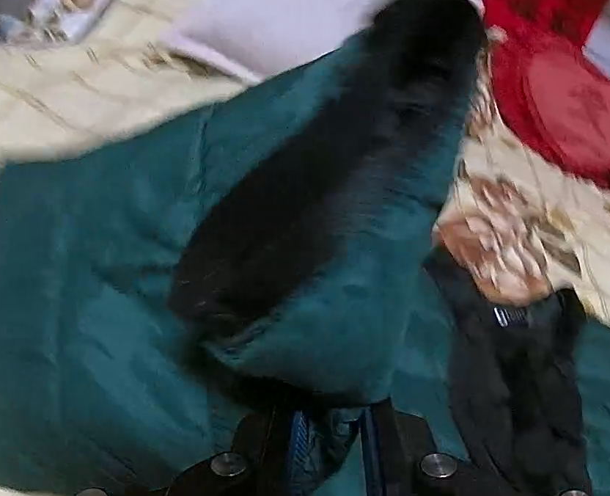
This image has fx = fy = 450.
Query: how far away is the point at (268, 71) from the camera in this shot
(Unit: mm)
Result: About 630 mm.
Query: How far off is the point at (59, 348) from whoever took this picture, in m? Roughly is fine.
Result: About 0.15 m.
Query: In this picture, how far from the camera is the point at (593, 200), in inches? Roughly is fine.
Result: About 31 in.
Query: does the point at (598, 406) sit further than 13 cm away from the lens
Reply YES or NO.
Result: YES.
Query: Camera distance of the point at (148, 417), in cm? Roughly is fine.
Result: About 14 cm.
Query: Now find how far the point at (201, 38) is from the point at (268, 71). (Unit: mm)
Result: About 117 mm.
